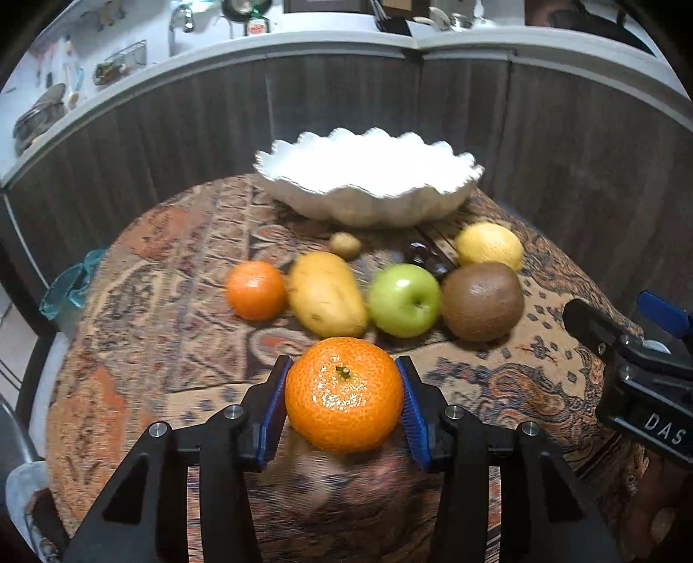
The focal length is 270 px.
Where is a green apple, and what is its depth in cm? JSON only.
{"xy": [403, 294], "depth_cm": 15.6}
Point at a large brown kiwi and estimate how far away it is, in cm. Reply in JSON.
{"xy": [482, 296], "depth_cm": 14.9}
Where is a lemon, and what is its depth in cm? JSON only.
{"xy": [482, 241], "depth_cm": 18.9}
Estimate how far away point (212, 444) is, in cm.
5.8
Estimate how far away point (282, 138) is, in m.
0.66
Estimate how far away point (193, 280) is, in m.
0.22
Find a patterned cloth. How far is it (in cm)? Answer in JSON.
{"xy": [160, 347], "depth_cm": 16.6}
